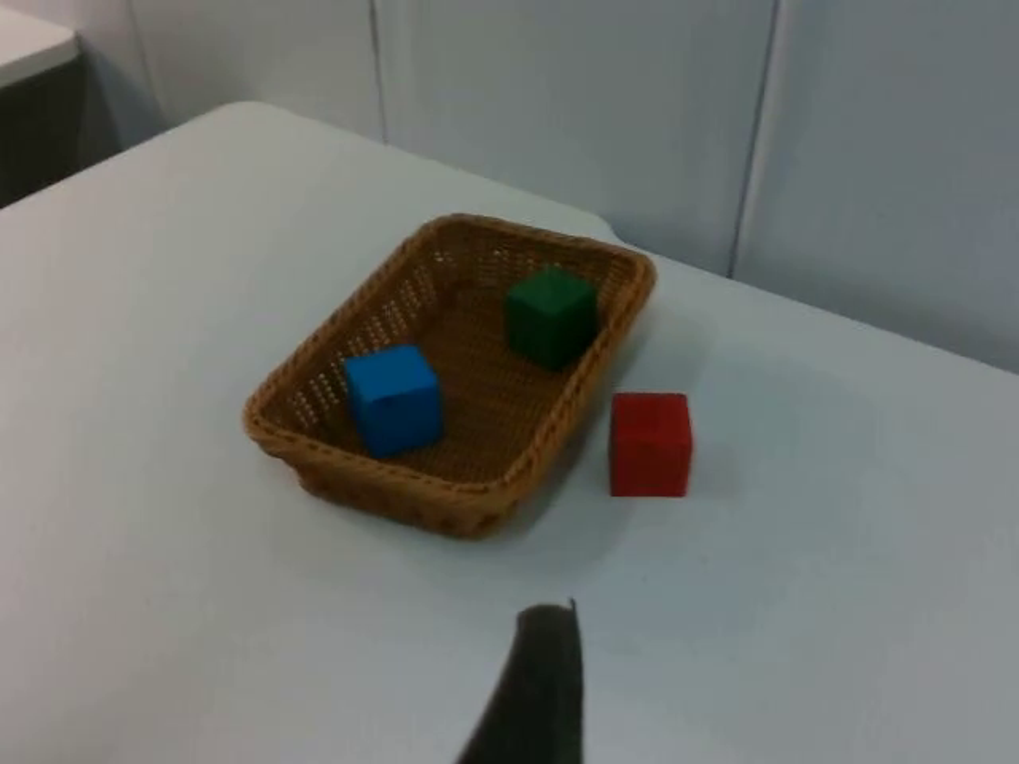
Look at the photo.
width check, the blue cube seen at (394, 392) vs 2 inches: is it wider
Yes
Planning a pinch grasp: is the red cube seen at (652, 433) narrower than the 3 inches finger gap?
Yes
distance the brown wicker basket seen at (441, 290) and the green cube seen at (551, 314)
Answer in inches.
Around 5.2 inches
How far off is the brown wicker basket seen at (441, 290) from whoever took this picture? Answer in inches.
Around 30.5 inches
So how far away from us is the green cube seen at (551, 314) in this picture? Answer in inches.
Around 26.7 inches
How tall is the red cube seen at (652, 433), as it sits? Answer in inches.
Around 2.0 inches
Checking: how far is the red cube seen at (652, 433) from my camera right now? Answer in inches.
Around 23.7 inches
